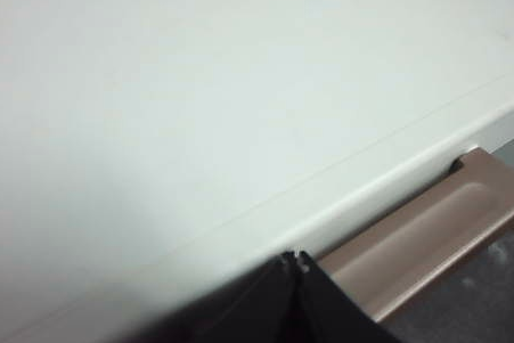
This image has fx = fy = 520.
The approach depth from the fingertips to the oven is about 8.4 centimeters.
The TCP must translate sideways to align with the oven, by 3.2 centimeters to the left.
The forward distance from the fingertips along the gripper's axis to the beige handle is 4.0 centimeters.
